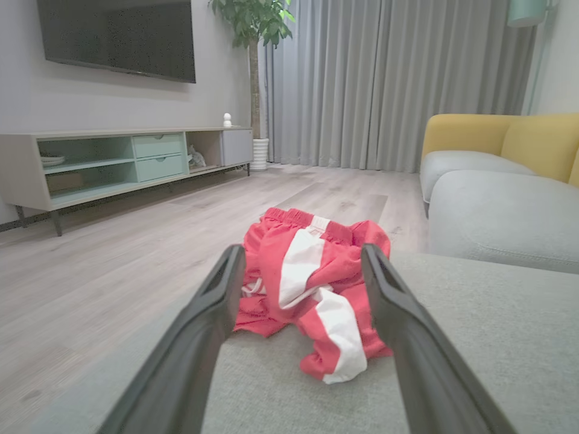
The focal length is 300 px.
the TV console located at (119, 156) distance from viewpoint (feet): 6
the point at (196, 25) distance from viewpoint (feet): 9
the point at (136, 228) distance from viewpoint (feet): 5
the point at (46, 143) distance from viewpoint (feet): 6
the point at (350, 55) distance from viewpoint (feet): 11
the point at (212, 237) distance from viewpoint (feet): 5
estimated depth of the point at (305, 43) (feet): 12
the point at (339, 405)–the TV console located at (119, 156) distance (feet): 7
